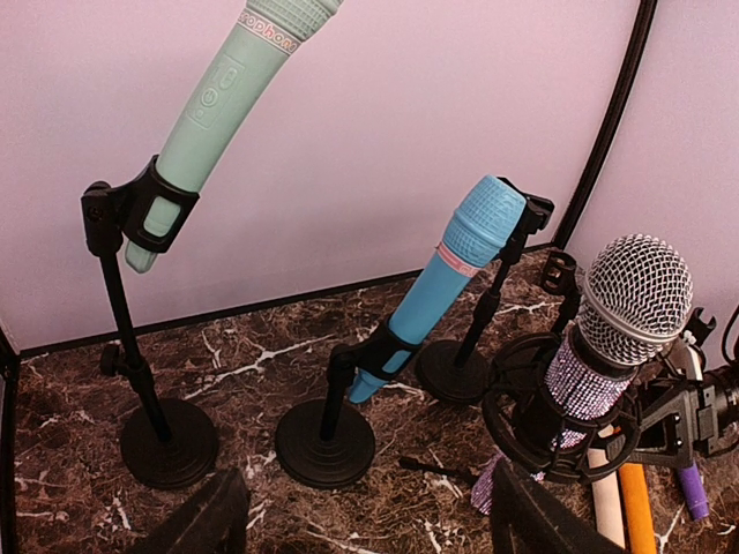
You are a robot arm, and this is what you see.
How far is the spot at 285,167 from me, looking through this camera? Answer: 0.492 m.
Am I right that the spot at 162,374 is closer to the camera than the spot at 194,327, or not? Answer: Yep.
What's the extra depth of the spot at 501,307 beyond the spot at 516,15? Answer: 0.185 m.
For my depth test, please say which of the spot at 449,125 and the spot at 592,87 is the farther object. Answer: The spot at 592,87.
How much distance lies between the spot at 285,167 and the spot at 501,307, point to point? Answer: 0.440 m.
